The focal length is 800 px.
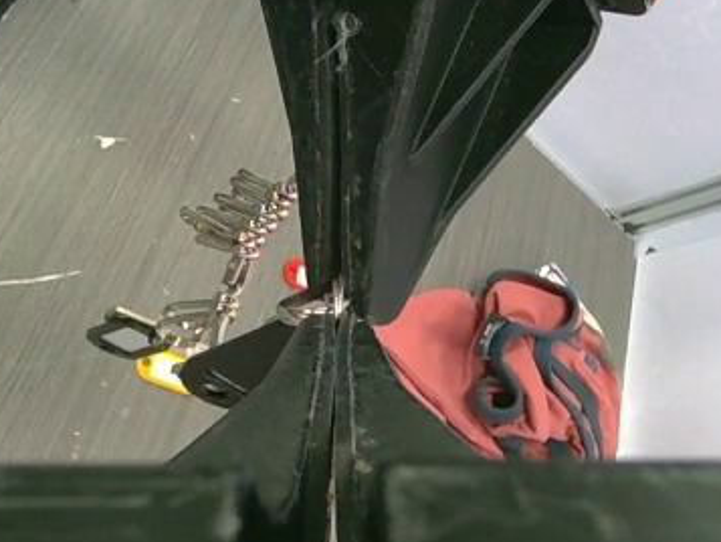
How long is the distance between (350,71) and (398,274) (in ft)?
0.16

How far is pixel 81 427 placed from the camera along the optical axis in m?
0.49

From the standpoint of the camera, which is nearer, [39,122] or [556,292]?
[39,122]

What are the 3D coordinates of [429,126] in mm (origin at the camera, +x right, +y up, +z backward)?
(13, 28, -151)

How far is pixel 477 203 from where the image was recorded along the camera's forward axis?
0.80 m

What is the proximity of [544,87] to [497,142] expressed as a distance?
0.049 ft

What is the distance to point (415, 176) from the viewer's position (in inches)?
6.09

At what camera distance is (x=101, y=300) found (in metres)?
0.51

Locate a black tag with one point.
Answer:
(227, 360)

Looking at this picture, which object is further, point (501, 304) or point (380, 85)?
point (501, 304)

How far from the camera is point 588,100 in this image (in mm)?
892

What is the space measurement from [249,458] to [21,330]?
43.9cm

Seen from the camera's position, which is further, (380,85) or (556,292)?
(556,292)

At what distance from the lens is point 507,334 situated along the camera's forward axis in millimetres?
661

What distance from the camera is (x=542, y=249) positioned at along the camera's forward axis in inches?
33.47

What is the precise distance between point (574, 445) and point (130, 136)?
45.0 centimetres

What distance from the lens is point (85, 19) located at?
55.5 centimetres

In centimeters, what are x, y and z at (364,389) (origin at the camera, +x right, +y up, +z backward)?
(0.1, -1.5, -10.5)
